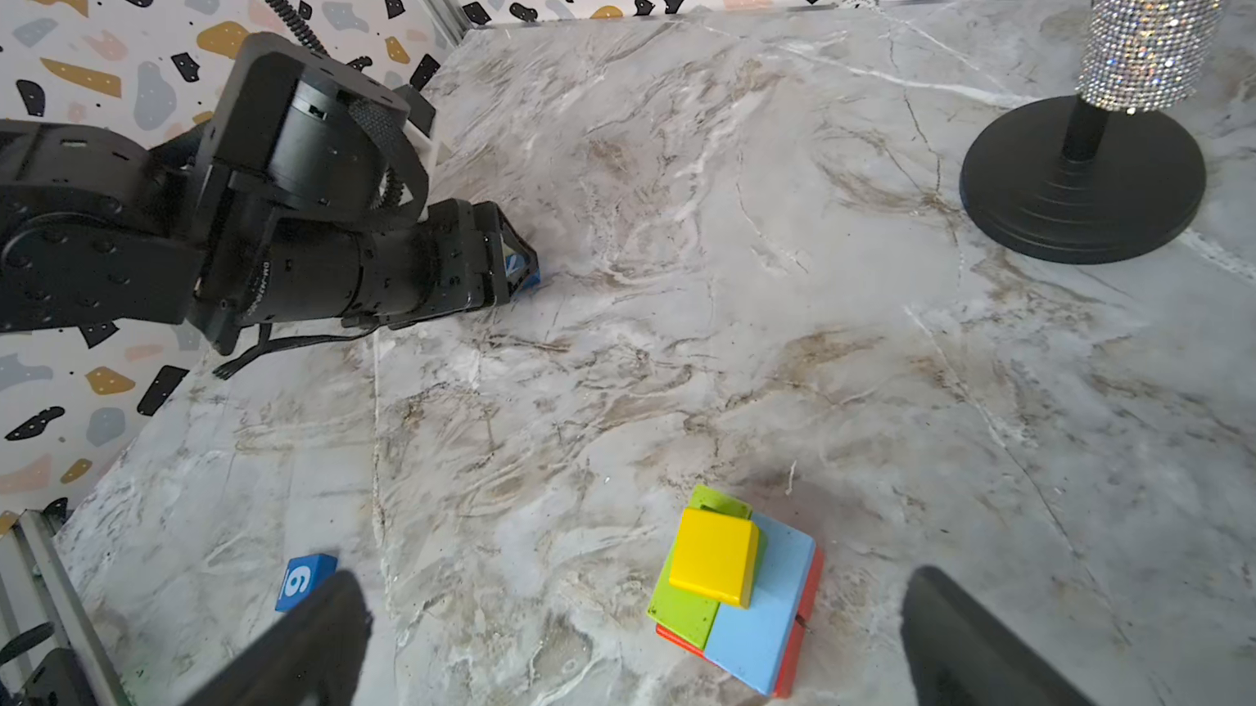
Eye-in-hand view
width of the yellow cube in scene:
3 cm.
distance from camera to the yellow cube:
22 cm.
